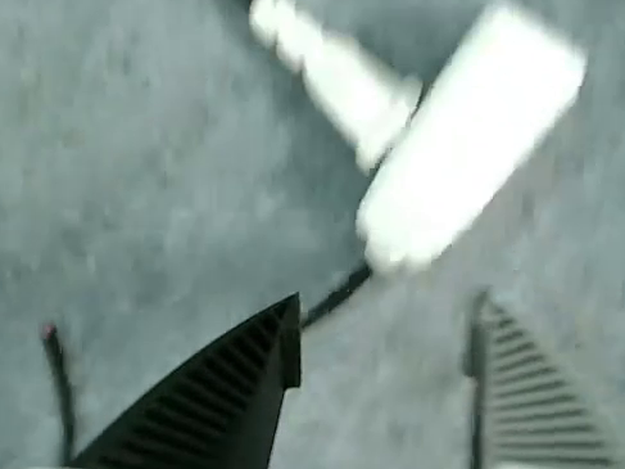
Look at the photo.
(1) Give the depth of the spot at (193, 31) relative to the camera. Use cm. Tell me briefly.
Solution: About 13.2cm.
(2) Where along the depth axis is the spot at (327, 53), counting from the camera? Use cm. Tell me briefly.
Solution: 12.5cm, roughly.
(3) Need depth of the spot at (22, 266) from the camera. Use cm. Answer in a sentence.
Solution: It's about 15.8cm away.
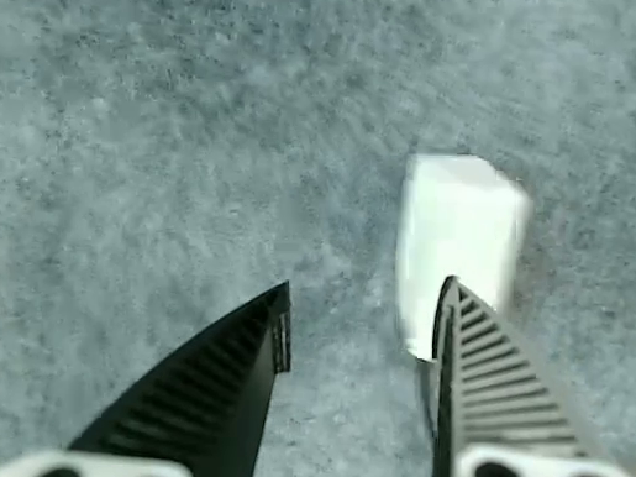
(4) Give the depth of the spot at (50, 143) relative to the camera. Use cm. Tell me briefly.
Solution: About 16.9cm.
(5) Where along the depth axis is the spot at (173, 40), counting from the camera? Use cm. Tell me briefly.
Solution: 15.3cm, roughly.
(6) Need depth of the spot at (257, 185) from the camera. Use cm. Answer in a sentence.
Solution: It's about 16.7cm away.
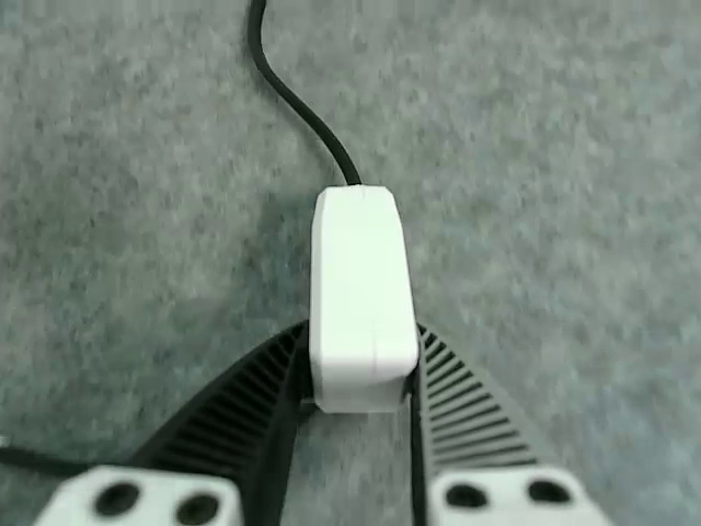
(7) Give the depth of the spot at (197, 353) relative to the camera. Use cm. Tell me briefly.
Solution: About 16.5cm.
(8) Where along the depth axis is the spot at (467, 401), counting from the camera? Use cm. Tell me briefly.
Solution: 9.9cm, roughly.
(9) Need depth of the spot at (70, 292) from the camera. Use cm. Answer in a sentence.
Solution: It's about 17.5cm away.
